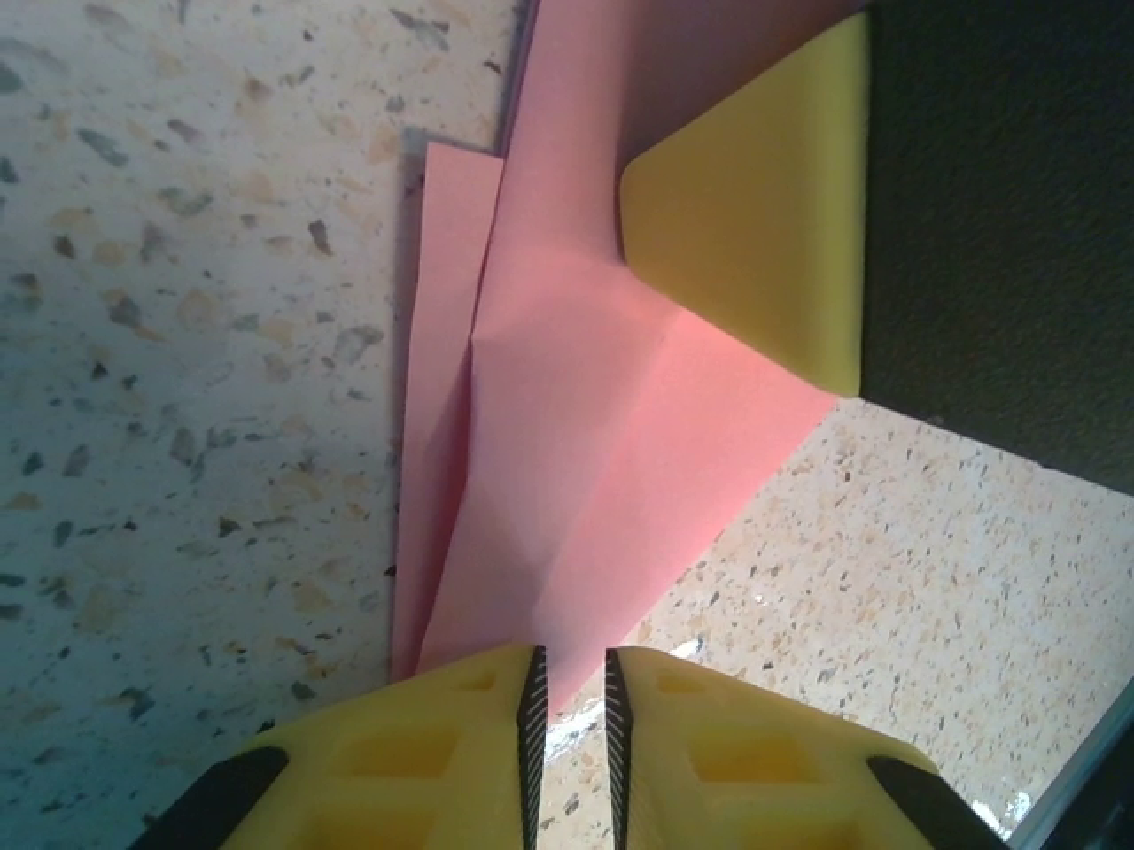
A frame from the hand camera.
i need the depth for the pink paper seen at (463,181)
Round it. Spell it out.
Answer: eight centimetres
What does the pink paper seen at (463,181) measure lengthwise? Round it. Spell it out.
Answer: six centimetres
